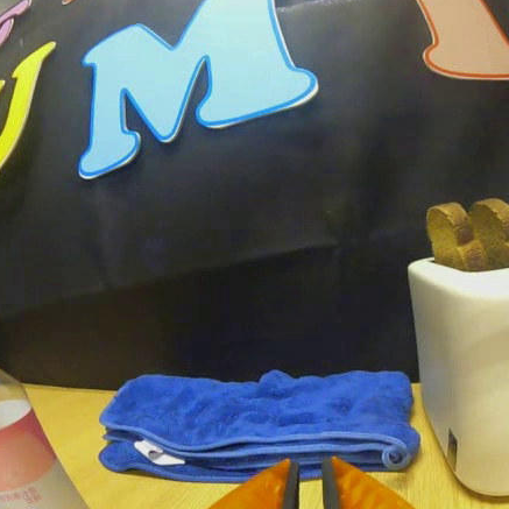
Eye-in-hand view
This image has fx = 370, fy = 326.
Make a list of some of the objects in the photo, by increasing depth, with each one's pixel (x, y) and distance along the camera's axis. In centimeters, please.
- toasted bread slice: [454, 244], 25.5 cm
- blue towel: [221, 431], 31.4 cm

